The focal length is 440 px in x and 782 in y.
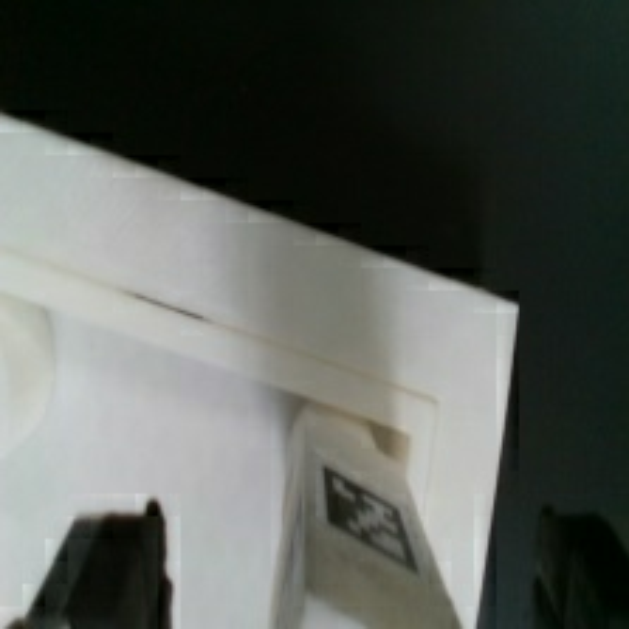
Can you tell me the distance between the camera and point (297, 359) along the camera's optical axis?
130mm

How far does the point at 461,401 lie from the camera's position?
0.428ft

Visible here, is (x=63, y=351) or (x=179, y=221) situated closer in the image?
(x=179, y=221)

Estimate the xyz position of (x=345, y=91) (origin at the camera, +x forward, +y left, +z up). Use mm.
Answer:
(151, -11, 43)

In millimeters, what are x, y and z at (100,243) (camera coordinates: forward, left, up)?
(125, 60, 11)

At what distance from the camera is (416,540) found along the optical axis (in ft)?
0.322

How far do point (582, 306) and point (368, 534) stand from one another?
111mm

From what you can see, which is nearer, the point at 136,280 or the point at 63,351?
the point at 136,280

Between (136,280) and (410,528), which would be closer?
(410,528)

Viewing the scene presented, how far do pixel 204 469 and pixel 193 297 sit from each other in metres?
0.046

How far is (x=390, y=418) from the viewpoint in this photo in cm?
13.1

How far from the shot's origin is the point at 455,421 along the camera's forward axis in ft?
0.429

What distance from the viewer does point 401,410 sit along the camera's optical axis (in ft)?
0.428

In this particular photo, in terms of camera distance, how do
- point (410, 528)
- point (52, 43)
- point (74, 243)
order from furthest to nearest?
point (52, 43) > point (74, 243) > point (410, 528)

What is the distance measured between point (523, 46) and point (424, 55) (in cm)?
3.4

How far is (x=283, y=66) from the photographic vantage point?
15.0 centimetres

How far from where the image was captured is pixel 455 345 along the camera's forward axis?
13.0 cm

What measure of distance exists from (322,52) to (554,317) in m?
0.097

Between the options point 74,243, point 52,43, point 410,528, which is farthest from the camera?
point 52,43

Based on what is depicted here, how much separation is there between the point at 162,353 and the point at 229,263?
0.043 meters

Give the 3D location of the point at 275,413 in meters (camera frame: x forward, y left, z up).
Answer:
(0.158, 0.014, -0.020)

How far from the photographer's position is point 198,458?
0.158 meters
